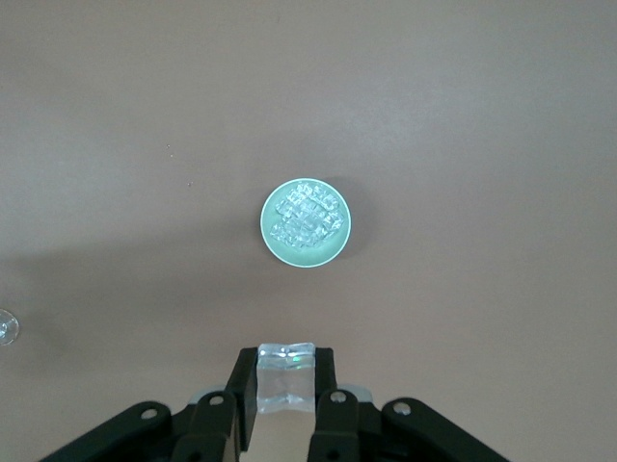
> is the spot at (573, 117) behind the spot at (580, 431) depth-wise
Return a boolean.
false
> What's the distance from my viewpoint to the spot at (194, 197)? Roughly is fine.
24 inches
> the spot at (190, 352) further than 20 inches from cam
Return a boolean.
true
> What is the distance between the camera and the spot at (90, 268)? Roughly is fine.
25 inches
